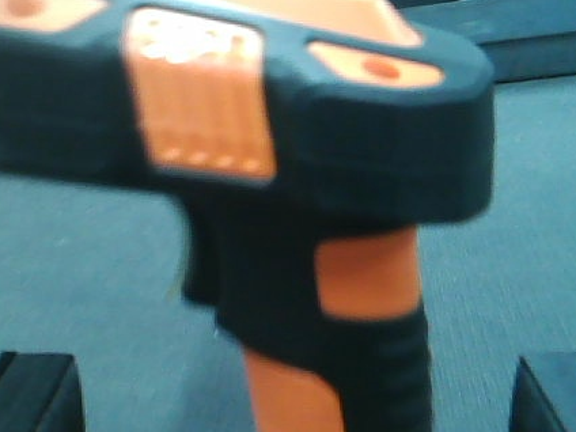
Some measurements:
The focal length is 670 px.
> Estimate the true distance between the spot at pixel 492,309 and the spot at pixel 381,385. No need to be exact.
0.18 m
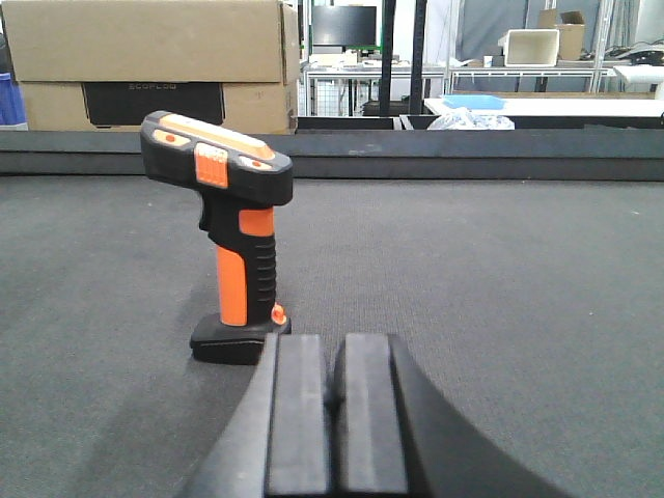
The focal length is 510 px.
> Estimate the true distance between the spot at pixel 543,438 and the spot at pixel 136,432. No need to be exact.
0.26 m
